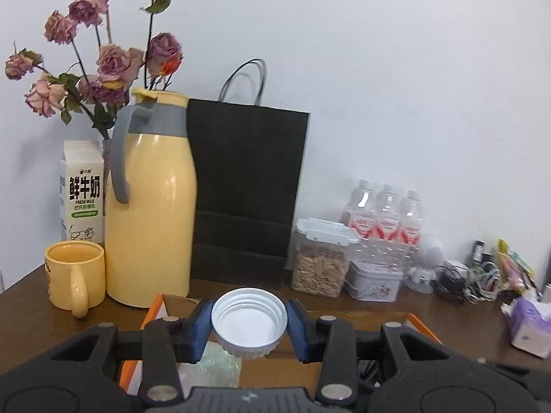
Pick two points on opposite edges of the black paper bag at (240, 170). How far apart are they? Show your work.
Real size: about 32.5 cm
Opposite edges: (225, 281), (249, 105)
Size in pixels = sqrt((249 - 225)^2 + (281 - 105)^2) = 178 px
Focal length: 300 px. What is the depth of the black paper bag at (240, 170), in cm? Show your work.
Depth = focal length * real size / size in pixels = 300 * 32.5 / 178 = 54.8 cm
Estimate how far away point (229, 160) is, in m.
0.52
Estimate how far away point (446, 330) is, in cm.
45.1
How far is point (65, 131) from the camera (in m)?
0.59
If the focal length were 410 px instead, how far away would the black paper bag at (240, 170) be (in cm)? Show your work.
Depth = focal length * real size / size in pixels = 410 * 32.5 / 178 = 74.9 cm
